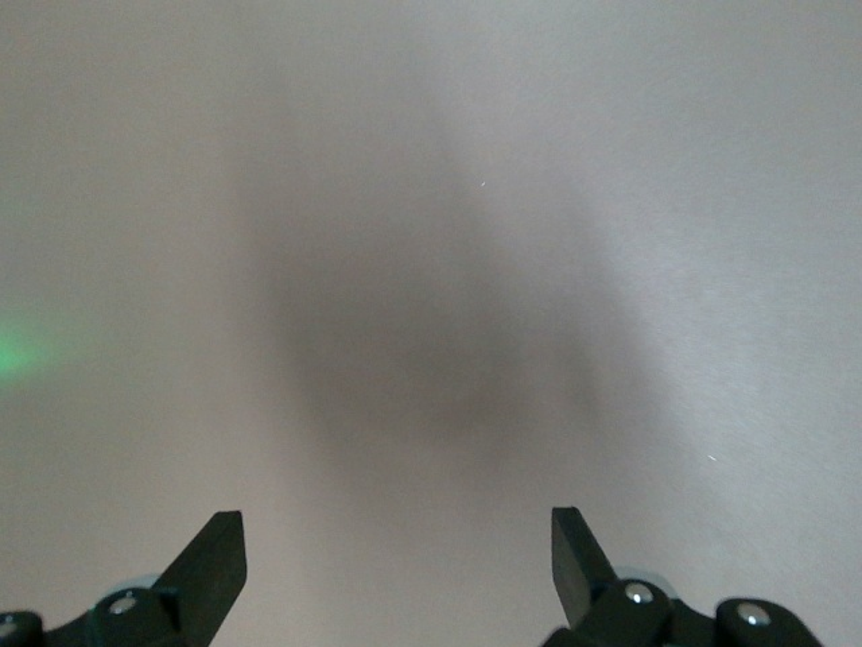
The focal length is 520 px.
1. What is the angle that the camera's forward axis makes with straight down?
19 degrees.
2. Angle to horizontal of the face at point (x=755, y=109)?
0 degrees.
